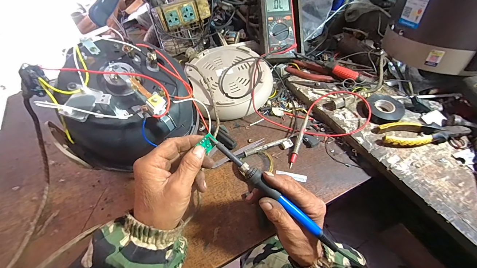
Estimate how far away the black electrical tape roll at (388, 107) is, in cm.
44.6
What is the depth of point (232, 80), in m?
0.50
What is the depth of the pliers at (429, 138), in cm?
41.2
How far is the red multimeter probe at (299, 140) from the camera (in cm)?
44.3
